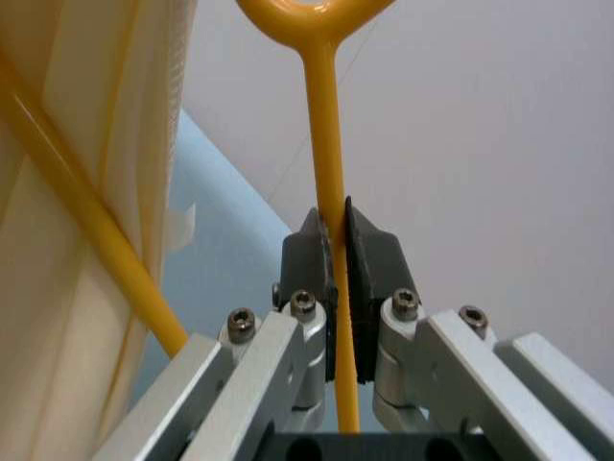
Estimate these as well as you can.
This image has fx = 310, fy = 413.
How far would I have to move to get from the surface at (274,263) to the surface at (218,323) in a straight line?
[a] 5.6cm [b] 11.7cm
b
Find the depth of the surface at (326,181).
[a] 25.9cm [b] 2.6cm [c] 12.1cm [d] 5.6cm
c
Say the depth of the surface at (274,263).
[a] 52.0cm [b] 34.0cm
a
